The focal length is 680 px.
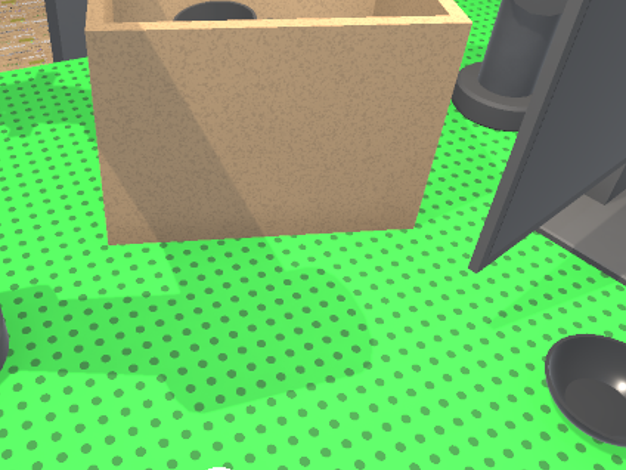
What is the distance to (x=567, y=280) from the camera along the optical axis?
0.668 m

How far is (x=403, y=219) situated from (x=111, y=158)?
11.43 inches

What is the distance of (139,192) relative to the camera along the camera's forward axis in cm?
59.1

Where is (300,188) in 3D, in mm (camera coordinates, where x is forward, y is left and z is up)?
(627, 13, 43)

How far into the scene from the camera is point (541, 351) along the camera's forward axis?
23.66 inches

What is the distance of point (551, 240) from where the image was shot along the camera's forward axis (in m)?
0.703

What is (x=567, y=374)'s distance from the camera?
1.893 ft

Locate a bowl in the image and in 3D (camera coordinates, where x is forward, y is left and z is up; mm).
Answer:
[613, 392], at (574, -230, -121)

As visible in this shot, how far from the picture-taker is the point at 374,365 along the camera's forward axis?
56.6 cm

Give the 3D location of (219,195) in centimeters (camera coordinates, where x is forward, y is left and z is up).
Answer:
(61.3, 8.6, 3.6)

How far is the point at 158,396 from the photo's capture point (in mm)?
517

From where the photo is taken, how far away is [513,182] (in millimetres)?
471
